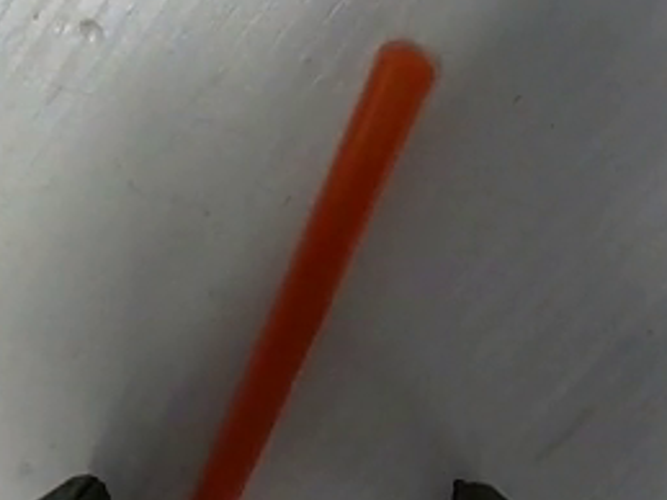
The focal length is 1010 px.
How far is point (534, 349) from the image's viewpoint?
13.7 cm

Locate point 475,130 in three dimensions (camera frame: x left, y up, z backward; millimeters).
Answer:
(-17, 14, -127)

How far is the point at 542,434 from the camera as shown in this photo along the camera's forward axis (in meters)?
0.142

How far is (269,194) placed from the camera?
0.428ft

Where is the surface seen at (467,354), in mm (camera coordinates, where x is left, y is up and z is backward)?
(-18, -14, -138)

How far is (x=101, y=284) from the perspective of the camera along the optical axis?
5.32 inches

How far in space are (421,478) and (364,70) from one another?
0.192 ft

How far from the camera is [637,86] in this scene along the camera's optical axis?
0.125m

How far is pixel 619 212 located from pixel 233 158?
49 mm

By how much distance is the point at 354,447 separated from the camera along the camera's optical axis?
0.143 meters

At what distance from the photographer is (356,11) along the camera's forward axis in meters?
0.122

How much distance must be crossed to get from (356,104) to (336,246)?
0.018 meters

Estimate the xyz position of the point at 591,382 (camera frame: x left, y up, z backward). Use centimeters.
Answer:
(-3.5, -1.8, -13.9)

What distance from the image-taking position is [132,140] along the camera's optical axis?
12.8 cm

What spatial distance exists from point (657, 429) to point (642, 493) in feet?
0.036

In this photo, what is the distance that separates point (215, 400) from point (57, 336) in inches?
0.92

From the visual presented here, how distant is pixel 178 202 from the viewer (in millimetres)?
131

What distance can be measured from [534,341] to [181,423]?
0.166 feet
